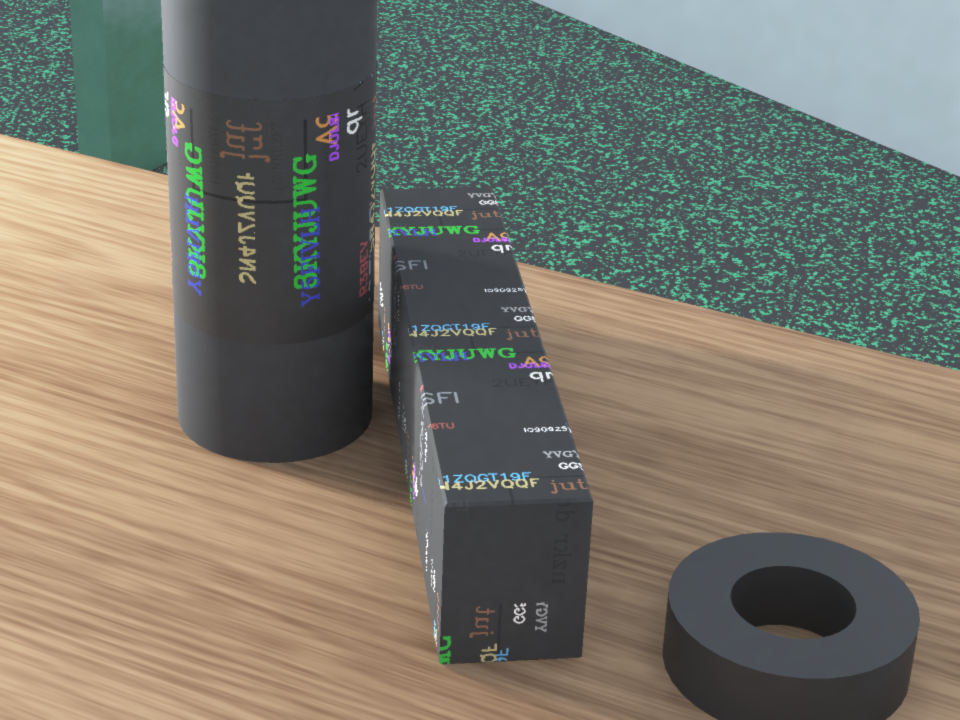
Query: Checking: how far is the spot at (70, 536) from the spot at (179, 426) (cm)? A rough figure will do. Answer in JSON.
Result: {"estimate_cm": 7}
Query: What distance separates the box near (481, 433) from the spot at (774, 685) (cm)? A rough figure will do. Answer in JSON.
Result: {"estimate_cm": 10}
Query: What is the depth value of the box near (481, 433) (cm)? A rough figure will do. Answer in JSON.
Result: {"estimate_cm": 53}
Query: How far away from the viewer does the spot at (774, 685) sit (cm)? A rough figure will do. Answer in JSON.
Result: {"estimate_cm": 50}
